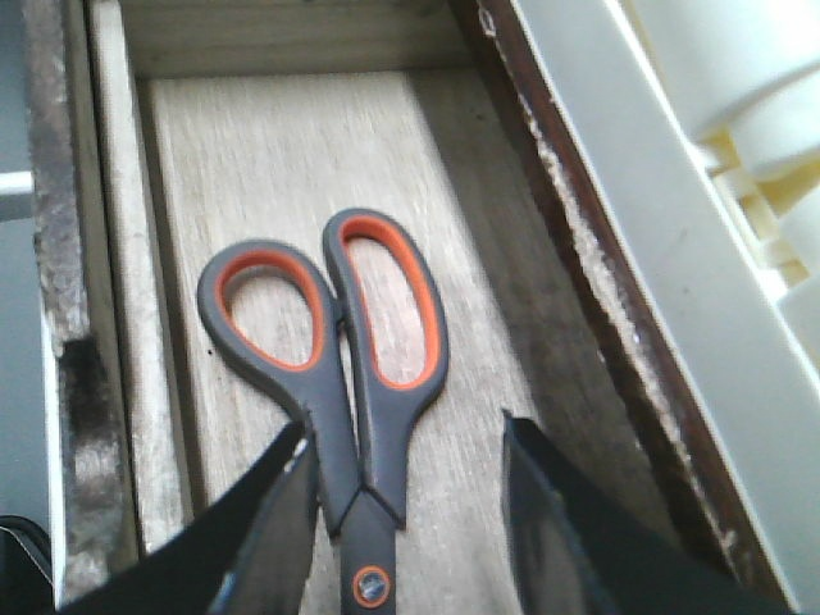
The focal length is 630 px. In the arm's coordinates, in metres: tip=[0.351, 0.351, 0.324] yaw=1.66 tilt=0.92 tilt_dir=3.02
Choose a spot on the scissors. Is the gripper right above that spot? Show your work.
Scissors: at (340, 385)
Going straight down, the gripper lands at: (357, 529)
Offset right in the picture: about -0.006 m
Offset up in the picture: about 0.042 m
Picture right, in the arm's axes = (cos(yaw), sin(yaw)) = (cos(1.66), sin(1.66)) = (-0.089, 0.996)
Picture up, in the arm's axes = (-sin(yaw), cos(yaw)) = (-0.996, -0.089)
Move = offset right * picture right + offset up * picture up = -0.006 * (-0.089, 0.996) + 0.042 * (-0.996, -0.089) = (-0.041, -0.010) m
Target = tip + move = (0.351, 0.351) + (-0.041, -0.010) = (0.310, 0.341) m
Distance to move = sqrt((-0.041)^2 + (-0.010)^2) = 0.042 m
Lined up (within 0.02 m)? 0.042 >= 0.02, so no
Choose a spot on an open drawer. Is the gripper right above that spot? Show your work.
Open drawer: at (487, 296)
Going straight down, the gripper lands at: (357, 529)
Offset right in the picture: about 0.049 m
Offset up in the picture: about 0.084 m
Picture right, in the arm's axes = (cos(yaw), sin(yaw)) = (cos(1.66), sin(1.66)) = (-0.089, 0.996)
Picture up, in the arm's axes = (-sin(yaw), cos(yaw)) = (-0.996, -0.089)
Move = offset right * picture right + offset up * picture up = 0.049 * (-0.089, 0.996) + 0.084 * (-0.996, -0.089) = (-0.088, 0.041) m
Target = tip + move = (0.351, 0.351) + (-0.088, 0.041) = (0.263, 0.392) m
Distance to move = sqrt((-0.088)^2 + 0.041^2) = 0.097 m
Lined up (within 0.02 m)? 0.097 >= 0.02, so no
